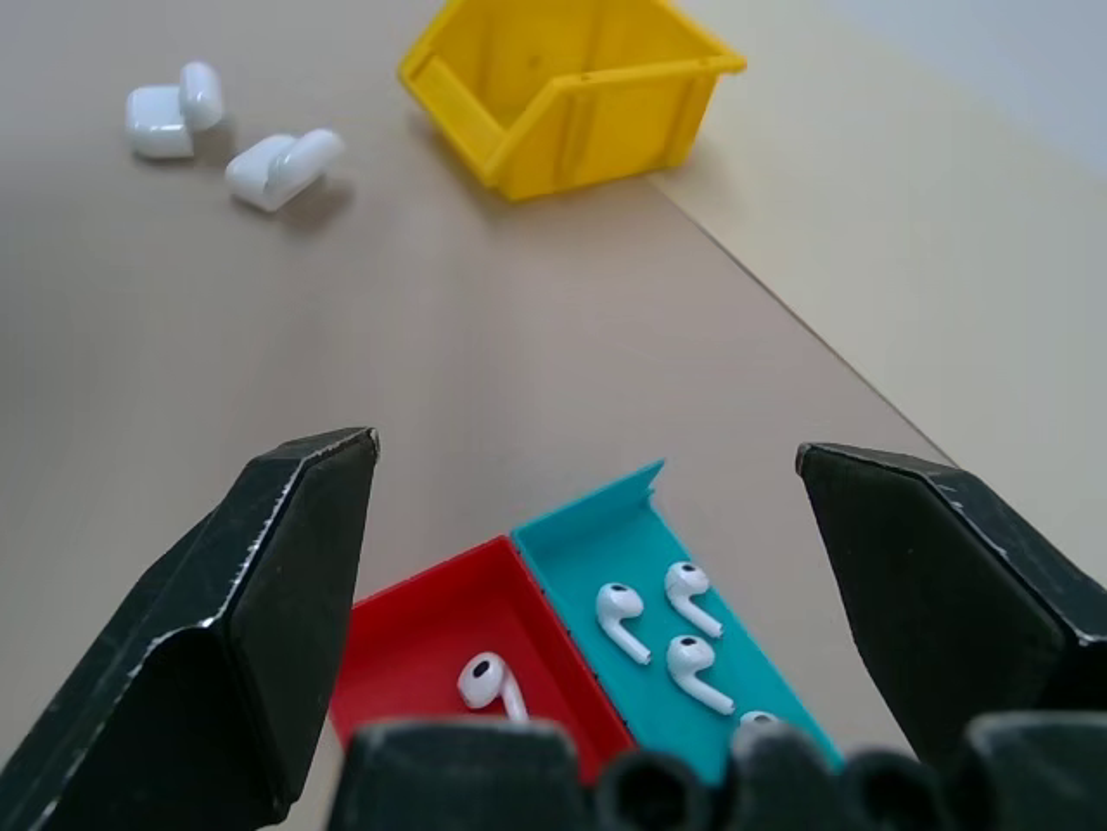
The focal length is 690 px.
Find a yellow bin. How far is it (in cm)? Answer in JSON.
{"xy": [571, 83], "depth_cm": 34.8}
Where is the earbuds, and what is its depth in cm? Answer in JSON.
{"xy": [691, 657], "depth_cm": 23.5}
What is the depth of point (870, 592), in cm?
8.3
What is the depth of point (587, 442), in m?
0.302
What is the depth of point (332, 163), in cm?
39.7
